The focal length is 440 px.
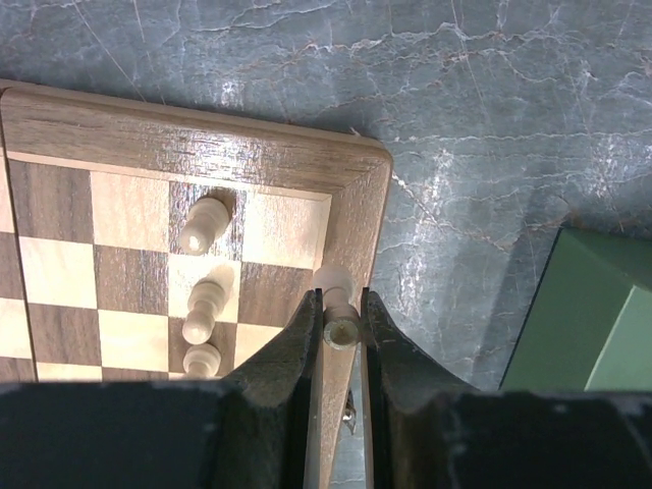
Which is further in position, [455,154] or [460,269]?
[460,269]

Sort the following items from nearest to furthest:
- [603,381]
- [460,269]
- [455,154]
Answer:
1. [455,154]
2. [460,269]
3. [603,381]

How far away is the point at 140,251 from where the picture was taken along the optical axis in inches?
7.22

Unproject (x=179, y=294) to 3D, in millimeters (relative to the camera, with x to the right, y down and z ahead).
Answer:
(-62, 22, 192)

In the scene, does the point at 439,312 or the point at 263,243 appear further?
the point at 439,312

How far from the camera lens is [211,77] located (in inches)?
7.15

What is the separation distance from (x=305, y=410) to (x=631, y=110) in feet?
0.659

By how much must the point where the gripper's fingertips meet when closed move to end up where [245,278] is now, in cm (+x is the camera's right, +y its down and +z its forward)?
(-4.0, -0.4, 4.0)

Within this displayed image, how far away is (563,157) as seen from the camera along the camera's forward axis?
0.639 ft

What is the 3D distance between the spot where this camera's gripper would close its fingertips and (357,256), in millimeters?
40

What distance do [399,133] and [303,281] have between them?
0.077 meters

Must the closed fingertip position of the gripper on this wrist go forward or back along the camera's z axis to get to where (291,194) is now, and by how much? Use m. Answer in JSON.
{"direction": "forward", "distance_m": 0.026}

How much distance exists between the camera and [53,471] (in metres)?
0.031

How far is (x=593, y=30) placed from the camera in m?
0.174

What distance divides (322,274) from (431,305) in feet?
0.286

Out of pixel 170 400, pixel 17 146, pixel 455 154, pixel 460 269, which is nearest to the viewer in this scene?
pixel 170 400

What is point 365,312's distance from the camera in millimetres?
118

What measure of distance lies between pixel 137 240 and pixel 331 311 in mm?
94

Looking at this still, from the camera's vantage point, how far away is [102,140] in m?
0.166

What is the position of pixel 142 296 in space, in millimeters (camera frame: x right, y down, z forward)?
(-78, 22, 192)

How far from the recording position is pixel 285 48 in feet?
0.581

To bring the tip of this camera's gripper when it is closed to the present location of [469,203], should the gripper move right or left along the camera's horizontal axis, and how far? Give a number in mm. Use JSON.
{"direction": "right", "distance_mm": 61}

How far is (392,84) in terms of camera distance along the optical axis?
0.183 m

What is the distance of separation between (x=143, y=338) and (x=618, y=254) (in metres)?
0.212

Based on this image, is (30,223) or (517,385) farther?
(517,385)

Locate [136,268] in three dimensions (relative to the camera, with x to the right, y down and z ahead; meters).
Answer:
(-0.079, 0.010, 0.186)

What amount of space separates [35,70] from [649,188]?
27.5cm
